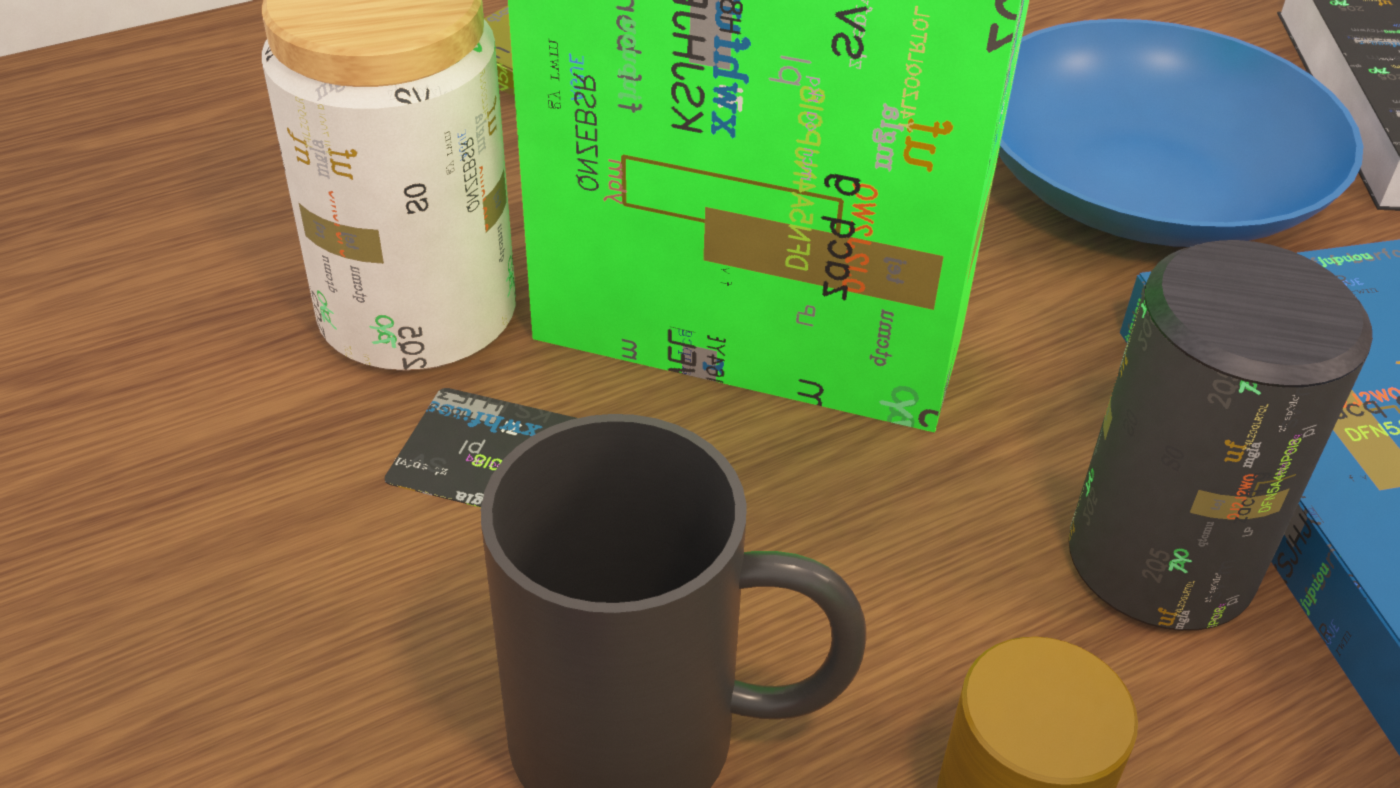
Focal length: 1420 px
Work out how far the spot at pixel (x=1264, y=486) is from the camera's viewpoint. I need it in mm.
The spot at pixel (x=1264, y=486) sits about 432mm away.
I'd like the distance from the camera to the cylinder at pixel (x=1039, y=720). I need it in mm.
Depth: 395mm.
The jar at pixel (x=395, y=173) is how far from the camera? I need it in mm.
Depth: 499mm.
What's the camera depth reading for the can at pixel (x=1214, y=429)? I need it in mm.
The camera is 420mm from the can at pixel (x=1214, y=429).
What is the depth value of the bowl at pixel (x=1174, y=132)? I need it in mm.
It's about 704mm away.
If I'm looking through this camera, how far away is the spot at pixel (x=65, y=744)? I need it in mm.
It's roughly 443mm from the lens.
Give the depth of the spot at pixel (x=261, y=106) relative to the camera. I need it in mm.
The spot at pixel (x=261, y=106) sits about 707mm away.
Compute the norm of the vector from the can at pixel (x=1214, y=429) to the bowl at pixel (x=1174, y=132). I need it in mm.
About 327mm, straight-line.
